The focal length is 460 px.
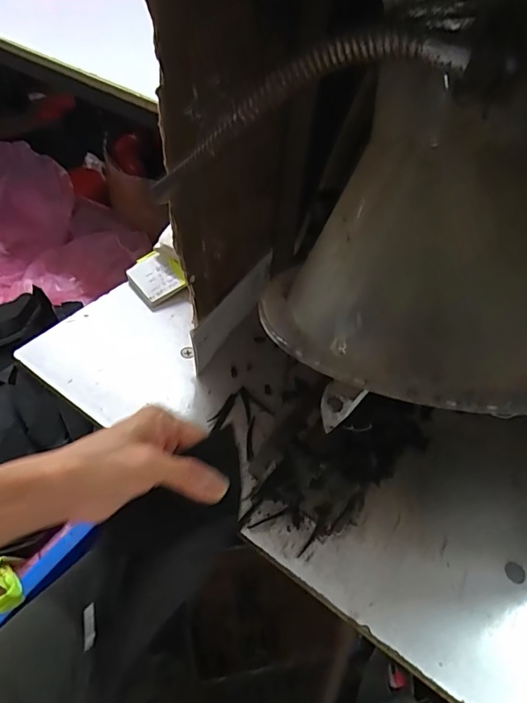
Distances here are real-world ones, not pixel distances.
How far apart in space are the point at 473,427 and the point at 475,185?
0.292 m

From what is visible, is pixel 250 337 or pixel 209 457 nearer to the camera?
pixel 209 457

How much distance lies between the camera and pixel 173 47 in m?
0.272

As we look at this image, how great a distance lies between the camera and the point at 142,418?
0.324 metres

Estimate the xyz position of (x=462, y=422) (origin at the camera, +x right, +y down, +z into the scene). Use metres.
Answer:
(0.190, 0.068, 0.443)

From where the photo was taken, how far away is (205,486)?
317mm

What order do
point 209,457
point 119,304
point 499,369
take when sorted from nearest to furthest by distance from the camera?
point 499,369 < point 209,457 < point 119,304

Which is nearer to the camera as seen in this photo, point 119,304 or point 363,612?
point 363,612

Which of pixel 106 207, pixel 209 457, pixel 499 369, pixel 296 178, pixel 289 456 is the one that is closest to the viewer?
pixel 499 369

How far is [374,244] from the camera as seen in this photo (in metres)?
0.254

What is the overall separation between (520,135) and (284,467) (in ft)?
0.971

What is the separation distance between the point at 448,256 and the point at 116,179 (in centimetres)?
83.6

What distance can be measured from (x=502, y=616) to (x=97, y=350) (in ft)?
1.367

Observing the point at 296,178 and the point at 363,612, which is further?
the point at 296,178

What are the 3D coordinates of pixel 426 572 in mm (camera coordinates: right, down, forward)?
(125, 170, 357)

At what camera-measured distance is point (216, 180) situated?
361 millimetres

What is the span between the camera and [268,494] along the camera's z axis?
1.264ft

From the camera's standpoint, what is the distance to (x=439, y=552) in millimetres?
369

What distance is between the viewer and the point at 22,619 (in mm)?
488

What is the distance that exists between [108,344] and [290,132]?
0.880 feet

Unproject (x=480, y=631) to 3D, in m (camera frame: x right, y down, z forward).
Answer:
(0.157, 0.202, 0.334)

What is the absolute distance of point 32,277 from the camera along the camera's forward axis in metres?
0.974

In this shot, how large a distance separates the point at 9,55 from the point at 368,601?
973mm
